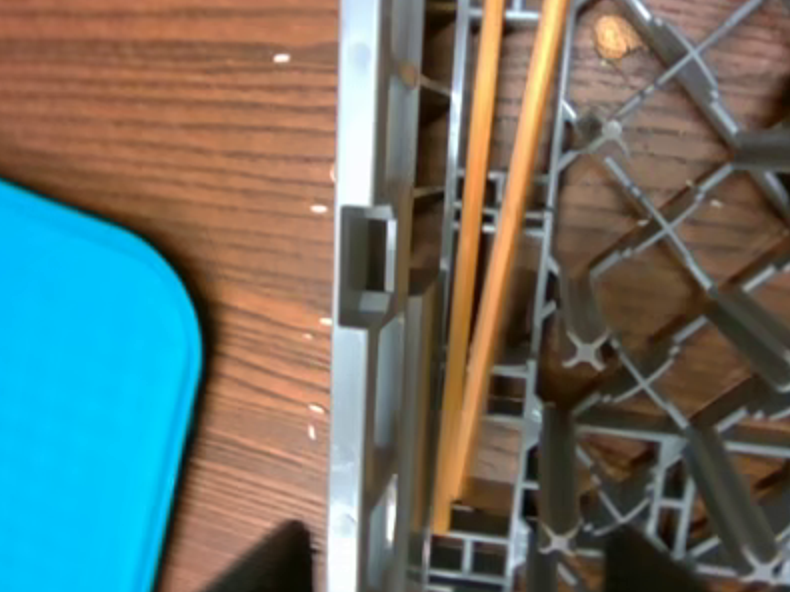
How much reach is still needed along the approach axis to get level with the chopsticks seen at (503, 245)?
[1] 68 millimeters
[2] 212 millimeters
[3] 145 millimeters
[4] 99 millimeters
[3] 145 millimeters
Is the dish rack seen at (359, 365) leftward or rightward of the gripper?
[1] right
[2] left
[2] left
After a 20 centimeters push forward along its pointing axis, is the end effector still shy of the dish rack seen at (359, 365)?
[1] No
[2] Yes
[1] No
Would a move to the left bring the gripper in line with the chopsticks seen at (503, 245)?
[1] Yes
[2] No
[2] No
